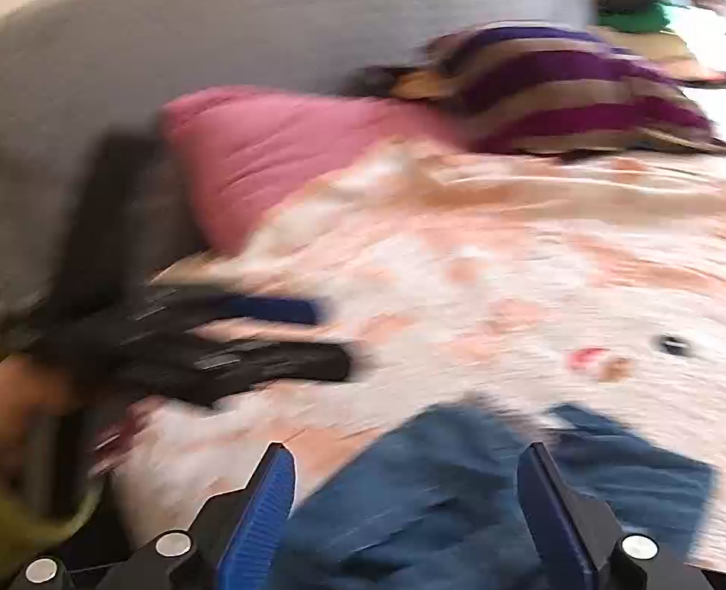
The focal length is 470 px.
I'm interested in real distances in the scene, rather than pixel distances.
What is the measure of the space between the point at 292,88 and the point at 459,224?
478mm

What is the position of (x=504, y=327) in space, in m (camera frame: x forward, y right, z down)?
(0.428, 0.132, 0.029)

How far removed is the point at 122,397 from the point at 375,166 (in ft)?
2.019

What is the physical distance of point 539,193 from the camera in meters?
0.621

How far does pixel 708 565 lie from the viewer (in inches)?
6.85

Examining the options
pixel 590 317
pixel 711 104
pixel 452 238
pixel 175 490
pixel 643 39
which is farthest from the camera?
pixel 643 39

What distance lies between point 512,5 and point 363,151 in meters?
0.947

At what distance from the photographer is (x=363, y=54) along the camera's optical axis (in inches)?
37.86

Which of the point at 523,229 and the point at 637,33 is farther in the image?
the point at 637,33

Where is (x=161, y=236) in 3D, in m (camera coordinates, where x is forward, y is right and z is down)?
(0.749, -0.343, -0.105)

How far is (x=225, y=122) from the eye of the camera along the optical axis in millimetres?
756

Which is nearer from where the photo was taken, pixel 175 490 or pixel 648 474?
pixel 648 474

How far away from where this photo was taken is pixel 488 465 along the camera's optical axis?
25.4cm

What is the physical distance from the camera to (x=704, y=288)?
39.2 centimetres

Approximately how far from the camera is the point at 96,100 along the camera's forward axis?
0.662 metres

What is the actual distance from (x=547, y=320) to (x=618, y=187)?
285 millimetres

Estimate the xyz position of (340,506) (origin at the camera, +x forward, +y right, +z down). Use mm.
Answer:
(255, -15, 122)

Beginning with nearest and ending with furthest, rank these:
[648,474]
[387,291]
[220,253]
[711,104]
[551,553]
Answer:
1. [551,553]
2. [648,474]
3. [387,291]
4. [220,253]
5. [711,104]

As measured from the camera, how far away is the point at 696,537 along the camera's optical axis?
18.8 centimetres

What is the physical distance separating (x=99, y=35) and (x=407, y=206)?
0.632 m

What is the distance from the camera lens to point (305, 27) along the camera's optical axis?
2.872 feet

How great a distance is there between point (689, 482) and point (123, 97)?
89.9cm

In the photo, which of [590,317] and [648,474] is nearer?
[648,474]
